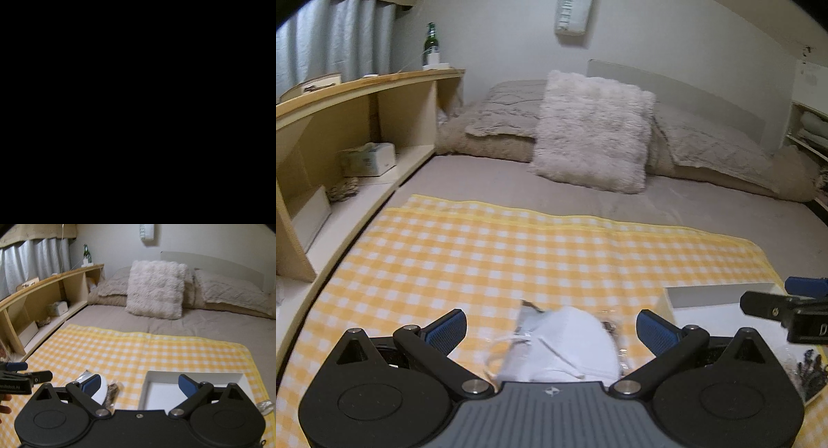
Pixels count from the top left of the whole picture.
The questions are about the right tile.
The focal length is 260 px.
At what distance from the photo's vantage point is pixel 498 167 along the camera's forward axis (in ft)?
2.571

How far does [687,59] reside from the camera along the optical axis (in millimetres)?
875

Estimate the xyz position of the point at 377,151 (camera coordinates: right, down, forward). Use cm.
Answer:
(-48.1, -27.9, 55.4)

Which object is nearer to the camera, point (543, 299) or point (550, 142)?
point (543, 299)

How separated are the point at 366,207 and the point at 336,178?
0.914ft

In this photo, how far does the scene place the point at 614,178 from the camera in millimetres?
717

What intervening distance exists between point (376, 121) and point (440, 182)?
0.469 meters

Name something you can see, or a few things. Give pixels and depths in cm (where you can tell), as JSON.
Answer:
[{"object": "yellow checked cloth", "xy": [500, 262], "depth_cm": 44.9}, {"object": "clear wrapper", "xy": [562, 345]}]

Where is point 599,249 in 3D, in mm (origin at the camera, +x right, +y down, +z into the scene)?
(97, -6, 517)

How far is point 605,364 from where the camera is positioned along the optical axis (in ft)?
0.915

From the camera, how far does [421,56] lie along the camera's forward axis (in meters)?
0.783

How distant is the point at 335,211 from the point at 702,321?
79.9cm

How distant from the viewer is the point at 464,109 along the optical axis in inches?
32.84

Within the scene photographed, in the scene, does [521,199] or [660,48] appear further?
[660,48]

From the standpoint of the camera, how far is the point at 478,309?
0.360 m

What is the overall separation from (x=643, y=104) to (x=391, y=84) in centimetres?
72.2

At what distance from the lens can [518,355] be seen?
286 mm

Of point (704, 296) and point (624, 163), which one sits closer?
point (704, 296)
